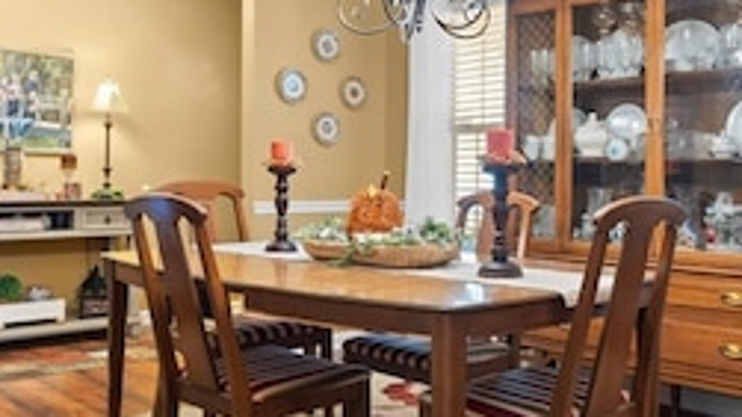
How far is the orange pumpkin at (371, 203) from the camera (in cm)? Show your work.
Endpoints: (384, 172), (384, 234)
Physical size ≈ 21.2 cm
Size in the image = 234 - 172 = 62 px
Focal length ≈ 870 px
Depth = focal length × physical size / size in the image = 870 × 21.2 / 62 = 297.5 cm
